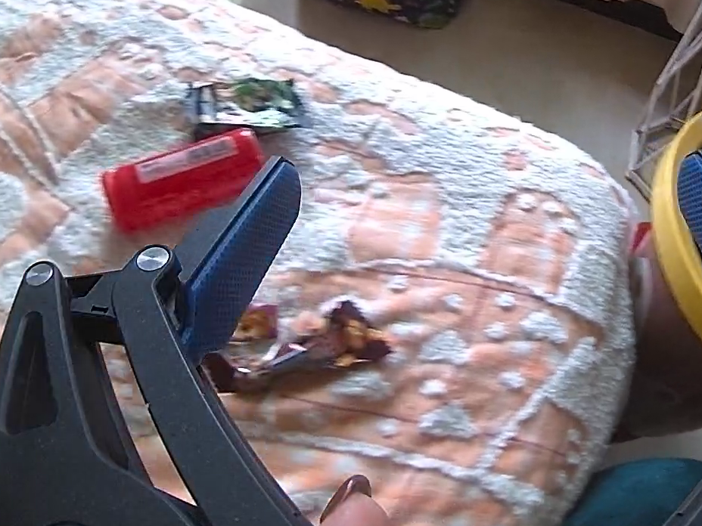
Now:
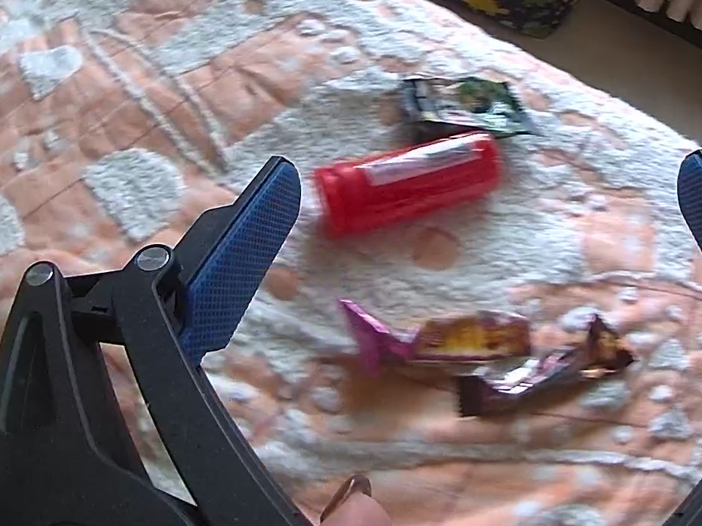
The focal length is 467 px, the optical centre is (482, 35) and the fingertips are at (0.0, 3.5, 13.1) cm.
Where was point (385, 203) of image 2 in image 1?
[154, 199]
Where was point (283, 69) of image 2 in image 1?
[100, 90]
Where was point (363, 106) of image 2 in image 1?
[161, 115]
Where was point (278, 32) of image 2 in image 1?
[103, 59]
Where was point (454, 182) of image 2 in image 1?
[214, 177]
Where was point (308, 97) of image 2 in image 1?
[117, 113]
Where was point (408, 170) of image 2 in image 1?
[172, 168]
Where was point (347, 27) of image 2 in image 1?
[157, 46]
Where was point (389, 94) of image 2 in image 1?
[181, 102]
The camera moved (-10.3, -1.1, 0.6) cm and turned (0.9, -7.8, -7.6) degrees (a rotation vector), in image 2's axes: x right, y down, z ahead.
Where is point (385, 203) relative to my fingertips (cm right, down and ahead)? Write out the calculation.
In image 1: (154, 199)
Lens distortion: too large to triangulate
Depth by eye ≈ 19.1 cm
Right of the camera ≈ -4.2 cm
Down from the camera ≈ 7.3 cm
Offset = (right, down, depth) − fingertips = (-4.2, 7.3, 19.1) − (0.0, 3.5, 13.1) = (-4.2, 3.8, 6.0) cm
Between the fingers? no
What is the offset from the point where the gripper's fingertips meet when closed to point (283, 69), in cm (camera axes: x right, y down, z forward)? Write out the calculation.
In image 1: (100, 90)
Lens distortion: too large to triangulate
Depth by eye ≈ 25.3 cm
Right of the camera ≈ -11.6 cm
Down from the camera ≈ 1.9 cm
Offset = (right, down, depth) − fingertips = (-11.6, 1.9, 25.3) − (0.0, 3.5, 13.1) = (-11.6, -1.6, 12.2) cm
Between the fingers? no
